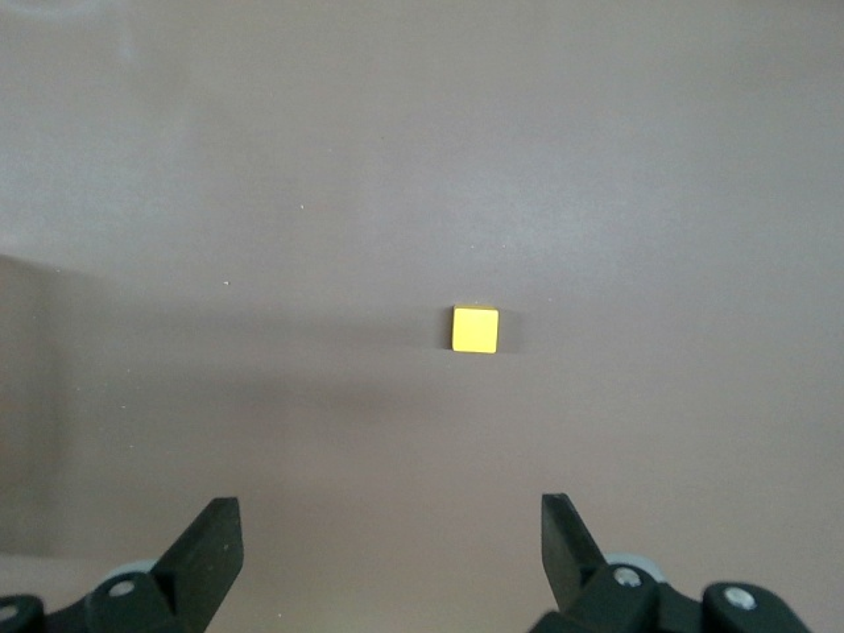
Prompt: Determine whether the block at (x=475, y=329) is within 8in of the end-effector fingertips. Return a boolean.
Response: False

